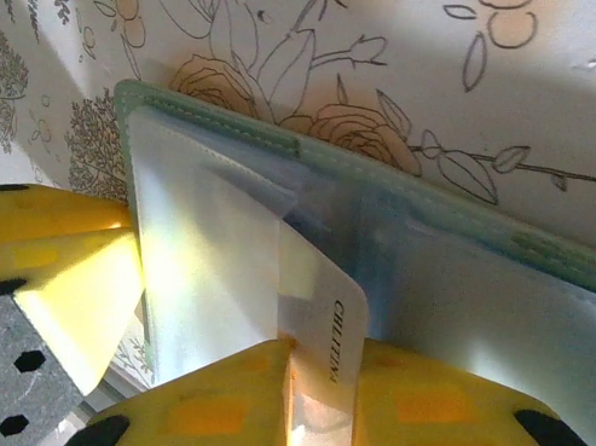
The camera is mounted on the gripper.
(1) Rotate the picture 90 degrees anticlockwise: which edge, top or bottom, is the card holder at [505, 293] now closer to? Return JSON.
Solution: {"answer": "top"}
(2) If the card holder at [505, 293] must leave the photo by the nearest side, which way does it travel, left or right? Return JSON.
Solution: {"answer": "right"}
